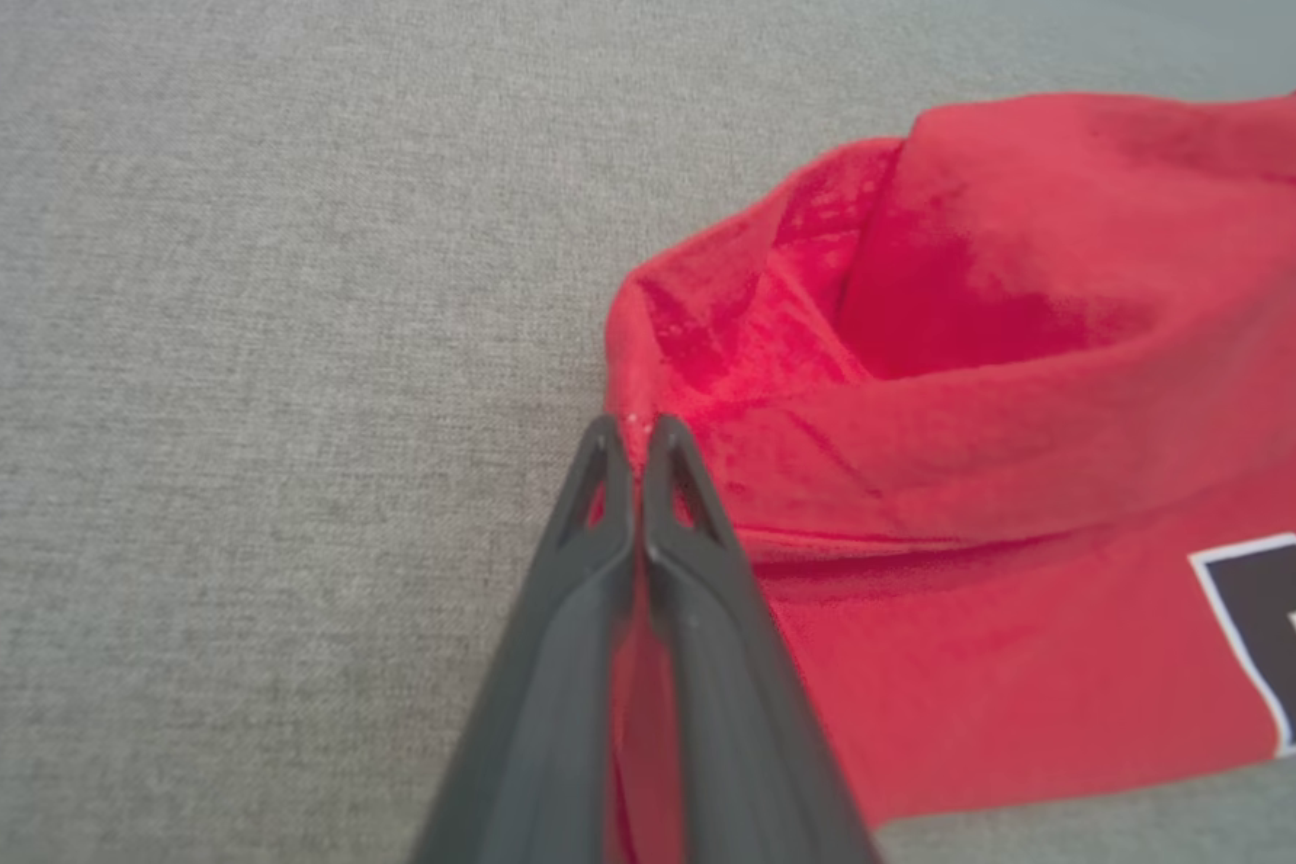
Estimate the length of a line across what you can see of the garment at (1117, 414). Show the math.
Physical size ≈ 13.9 cm
Edge pixels: (1063, 95), (1180, 777)
Size in the image = √((1180 - 1063)² + (777 - 95)²) = 692 px
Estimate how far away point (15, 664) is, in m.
0.105
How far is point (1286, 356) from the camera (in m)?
0.149
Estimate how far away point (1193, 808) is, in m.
0.134
